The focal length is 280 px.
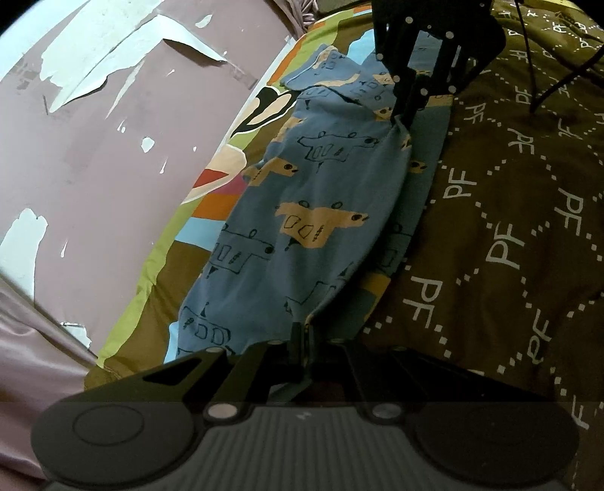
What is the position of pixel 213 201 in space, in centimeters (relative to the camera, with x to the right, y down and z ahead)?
(-12.4, -7.7, 35.9)

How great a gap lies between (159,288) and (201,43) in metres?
0.499

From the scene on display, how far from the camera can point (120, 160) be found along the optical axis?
1.174 feet

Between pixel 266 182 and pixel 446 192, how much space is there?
0.173 meters

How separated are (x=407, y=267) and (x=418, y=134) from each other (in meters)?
0.138

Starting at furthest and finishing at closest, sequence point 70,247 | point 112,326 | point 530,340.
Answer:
point 112,326 → point 70,247 → point 530,340

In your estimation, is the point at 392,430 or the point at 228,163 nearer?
the point at 392,430

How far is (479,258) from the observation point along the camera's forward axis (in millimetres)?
157

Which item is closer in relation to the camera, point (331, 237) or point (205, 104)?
point (331, 237)

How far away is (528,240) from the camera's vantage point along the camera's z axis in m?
0.138

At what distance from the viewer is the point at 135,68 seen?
342 millimetres

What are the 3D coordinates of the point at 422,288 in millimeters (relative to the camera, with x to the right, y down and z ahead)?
(76, 19, 173)

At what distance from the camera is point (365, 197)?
0.219 meters

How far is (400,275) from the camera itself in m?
0.187

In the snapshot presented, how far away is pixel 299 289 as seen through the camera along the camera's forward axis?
19.9 cm

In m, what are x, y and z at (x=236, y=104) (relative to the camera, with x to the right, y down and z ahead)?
(-0.150, -0.332, 0.529)

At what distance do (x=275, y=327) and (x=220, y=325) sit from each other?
4.8 centimetres

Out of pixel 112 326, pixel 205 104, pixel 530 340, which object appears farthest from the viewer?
pixel 205 104

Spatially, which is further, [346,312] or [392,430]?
[346,312]

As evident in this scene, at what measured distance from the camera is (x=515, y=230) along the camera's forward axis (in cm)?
14.6

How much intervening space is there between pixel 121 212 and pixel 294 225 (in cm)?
31.4

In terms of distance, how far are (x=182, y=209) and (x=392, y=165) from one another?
0.308 m

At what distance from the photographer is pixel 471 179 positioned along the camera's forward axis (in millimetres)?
186
